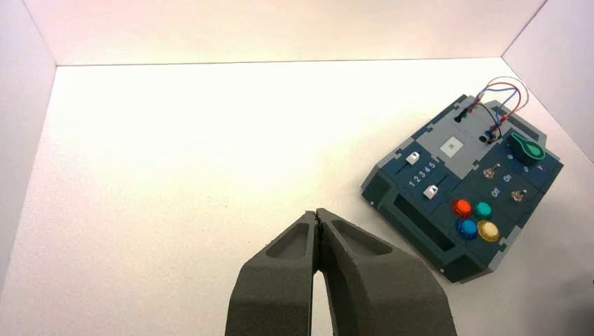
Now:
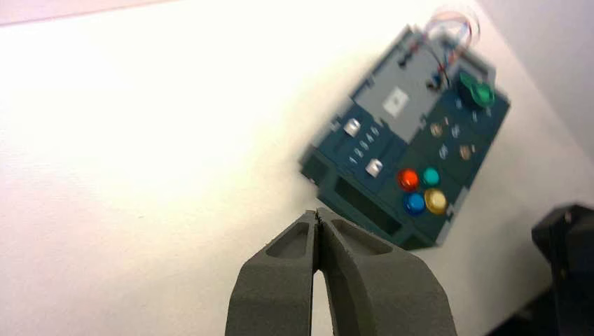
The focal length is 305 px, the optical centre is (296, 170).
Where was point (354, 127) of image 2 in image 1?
[414, 157]
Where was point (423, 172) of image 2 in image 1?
[476, 204]
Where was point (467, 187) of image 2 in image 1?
[520, 227]
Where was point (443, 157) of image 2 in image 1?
[495, 195]
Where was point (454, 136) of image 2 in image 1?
[506, 180]
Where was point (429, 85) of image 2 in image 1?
[481, 138]
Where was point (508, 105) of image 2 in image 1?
[561, 164]
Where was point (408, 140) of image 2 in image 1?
[461, 176]
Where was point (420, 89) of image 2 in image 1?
[474, 140]
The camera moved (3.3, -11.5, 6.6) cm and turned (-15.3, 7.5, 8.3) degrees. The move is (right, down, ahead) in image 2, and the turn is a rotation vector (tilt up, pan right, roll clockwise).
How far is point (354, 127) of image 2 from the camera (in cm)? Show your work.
Match in image 1: (414, 157)
Lens distortion: small
With the camera's turn undone = (414, 157) rotated by (15.3, -7.5, -8.3) degrees = (366, 60)
Disparity in y = 60 - 127 = -67 px
Pixels from centre = 60 - 170 = -110 px
Depth = (focal length · move down - pixels from centre · move ahead) / disparity = (305 · (-11.5) - (-110) · 6.6) / (-67) = (-3507.5 - (-726)) / (-67) = -2781.5 / (-67) = 41.5 cm
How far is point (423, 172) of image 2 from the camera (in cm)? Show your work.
Match in image 1: (476, 204)
Lens distortion: small
With the camera's turn undone = (476, 204) rotated by (15.3, -7.5, -8.3) degrees = (425, 100)
Disparity in y = 100 - 172 = -72 px
Pixels from centre = 100 - 170 = -70 px
Depth = (focal length · move down - pixels from centre · move ahead) / disparity = (305 · (-11.5) - (-70) · 6.6) / (-72) = (-3507.5 - (-462)) / (-72) = -3045.5 / (-72) = 42.3 cm
